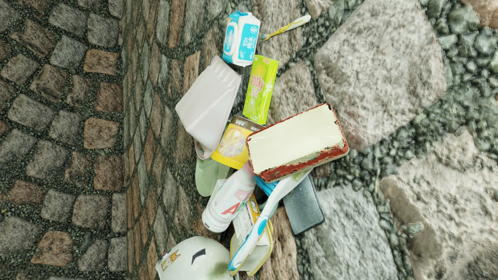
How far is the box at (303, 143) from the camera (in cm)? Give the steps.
Endpoints: (248, 161), (340, 124)
True size ~ 17.3 cm
Size in pixels = sqrt((340 - 248)**2 + (161 - 124)**2) = 99 px
Focal length ~ 360 px
Depth = focal length * true size / size in pixels = 360 * 17.3 / 99 = 62.9 cm
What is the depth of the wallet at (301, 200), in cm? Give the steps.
Endpoints: (305, 176), (321, 223)
True size ~ 10.0 cm
Size in pixels = sqrt((321 - 305)**2 + (223 - 176)**2) = 50 px
Depth = focal length * true size / size in pixels = 360 * 10.0 / 50 = 72.0 cm
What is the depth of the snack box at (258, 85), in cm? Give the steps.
Endpoints: (267, 57), (253, 121)
True size ~ 16.0 cm
Size in pixels = sqrt((267 - 253)**2 + (121 - 57)**2) = 66 px
Depth = focal length * true size / size in pixels = 360 * 16.0 / 66 = 87.3 cm
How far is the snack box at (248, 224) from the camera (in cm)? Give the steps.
Endpoints: (253, 194), (240, 246)
True size ~ 12.1 cm
Size in pixels = sqrt((253 - 240)**2 + (246 - 194)**2) = 54 px
Depth = focal length * true size / size in pixels = 360 * 12.1 / 54 = 80.7 cm
